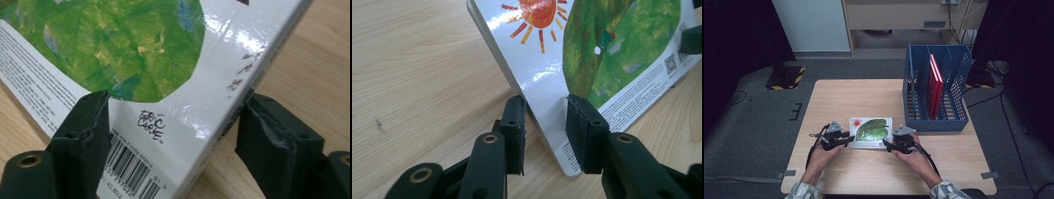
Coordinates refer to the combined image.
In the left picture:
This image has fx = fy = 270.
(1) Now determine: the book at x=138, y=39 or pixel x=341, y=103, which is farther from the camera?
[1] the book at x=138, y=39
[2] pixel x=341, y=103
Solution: 2
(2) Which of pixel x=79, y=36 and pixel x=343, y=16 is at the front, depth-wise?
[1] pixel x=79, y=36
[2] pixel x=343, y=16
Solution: 1
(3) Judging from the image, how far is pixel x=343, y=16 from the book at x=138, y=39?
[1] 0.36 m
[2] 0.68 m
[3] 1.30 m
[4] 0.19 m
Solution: 4
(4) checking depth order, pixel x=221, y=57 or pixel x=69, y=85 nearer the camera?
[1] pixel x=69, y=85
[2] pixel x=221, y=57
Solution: 2
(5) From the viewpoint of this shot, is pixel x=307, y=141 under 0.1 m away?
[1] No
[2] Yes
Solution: 2
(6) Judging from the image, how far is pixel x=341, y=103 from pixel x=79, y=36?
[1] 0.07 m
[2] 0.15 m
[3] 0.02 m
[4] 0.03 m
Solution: 2
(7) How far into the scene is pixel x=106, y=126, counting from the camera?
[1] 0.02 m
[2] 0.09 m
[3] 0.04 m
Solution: 2
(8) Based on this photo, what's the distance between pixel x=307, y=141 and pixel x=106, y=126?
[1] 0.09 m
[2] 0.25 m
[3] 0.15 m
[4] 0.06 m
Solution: 4
